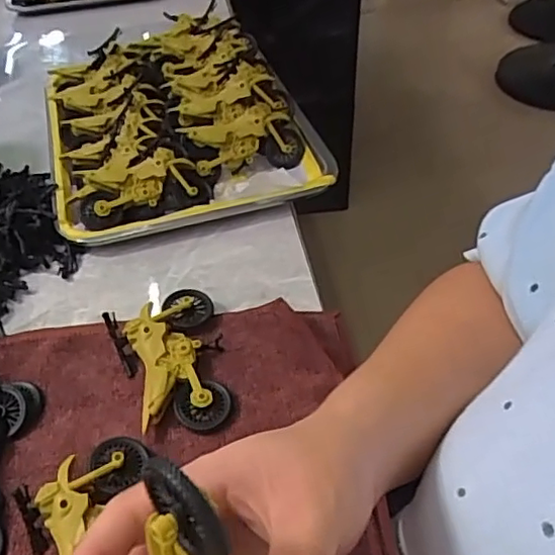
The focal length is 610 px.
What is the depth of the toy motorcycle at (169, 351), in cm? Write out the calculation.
Opposite edges: (156, 285), (189, 429)
True span: about 10.4 cm
Apparent span = sqrt((189 - 156)^2 + (429 - 285)^2) = 148 px
Distance = focal length * true span / apparent span = 610 * 10.4 / 148 = 42.9 cm
